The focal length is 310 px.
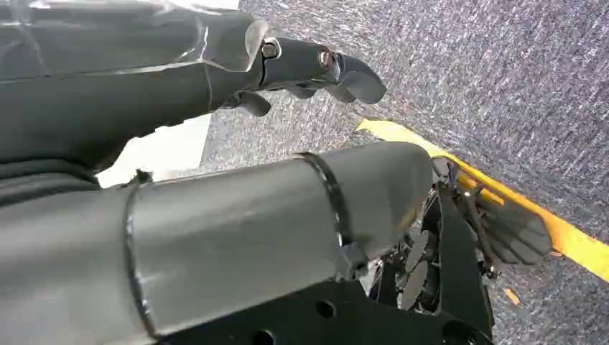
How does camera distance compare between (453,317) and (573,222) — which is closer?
(453,317)

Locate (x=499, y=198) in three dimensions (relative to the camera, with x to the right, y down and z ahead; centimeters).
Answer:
(29.6, 3.7, 47.5)

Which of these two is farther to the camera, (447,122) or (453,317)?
(447,122)

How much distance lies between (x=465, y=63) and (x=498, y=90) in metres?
0.069

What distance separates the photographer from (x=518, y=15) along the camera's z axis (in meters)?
0.443

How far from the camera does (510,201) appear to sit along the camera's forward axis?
0.467 m

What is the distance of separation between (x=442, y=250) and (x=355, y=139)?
1.322ft

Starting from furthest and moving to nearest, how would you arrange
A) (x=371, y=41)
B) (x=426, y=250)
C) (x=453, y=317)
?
(x=371, y=41) > (x=426, y=250) > (x=453, y=317)

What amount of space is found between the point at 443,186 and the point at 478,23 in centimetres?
26.3

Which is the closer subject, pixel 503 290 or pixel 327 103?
pixel 503 290

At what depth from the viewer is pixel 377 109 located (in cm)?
62.7

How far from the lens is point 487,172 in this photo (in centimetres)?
49.6

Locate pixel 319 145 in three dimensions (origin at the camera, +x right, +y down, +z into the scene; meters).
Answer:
(0.023, -0.069, 0.747)

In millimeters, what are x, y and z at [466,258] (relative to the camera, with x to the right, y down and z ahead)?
(153, 82, 299)

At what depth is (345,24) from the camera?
2.141 feet

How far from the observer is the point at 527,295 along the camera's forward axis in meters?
0.480

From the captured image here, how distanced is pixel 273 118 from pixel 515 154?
57.9 cm

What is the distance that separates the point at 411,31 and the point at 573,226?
40.2 centimetres

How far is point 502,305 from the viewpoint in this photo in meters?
0.508

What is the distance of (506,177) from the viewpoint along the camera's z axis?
0.479 metres

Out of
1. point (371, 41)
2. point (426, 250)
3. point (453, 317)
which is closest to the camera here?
point (453, 317)

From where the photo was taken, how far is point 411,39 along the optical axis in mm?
557

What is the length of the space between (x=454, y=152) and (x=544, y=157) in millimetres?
128
